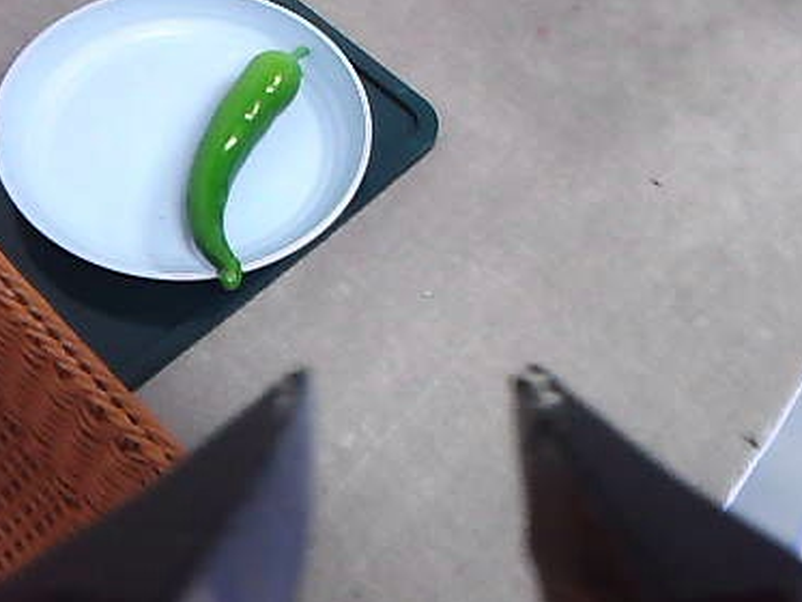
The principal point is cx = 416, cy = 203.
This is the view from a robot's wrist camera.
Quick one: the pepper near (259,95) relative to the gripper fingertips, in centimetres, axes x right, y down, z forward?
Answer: [-8.8, -8.7, 41.3]
